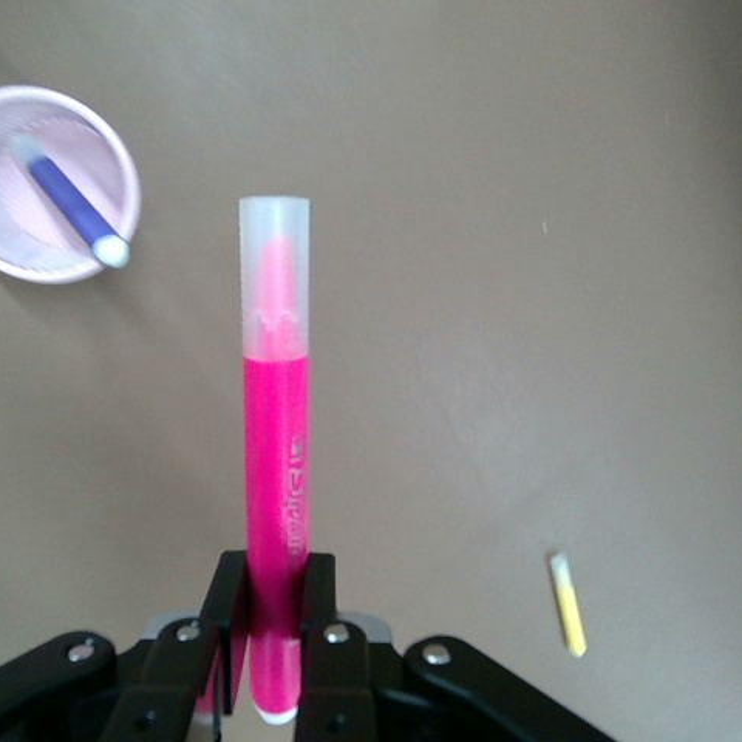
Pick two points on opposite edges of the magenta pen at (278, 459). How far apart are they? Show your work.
Physical size ≈ 1.5 cm
Opposite edges: (245, 459), (308, 459)
Apparent size = 308 - 245 = 63 px
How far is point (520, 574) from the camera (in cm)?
58.5
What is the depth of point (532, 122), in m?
0.45
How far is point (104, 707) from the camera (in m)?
0.11
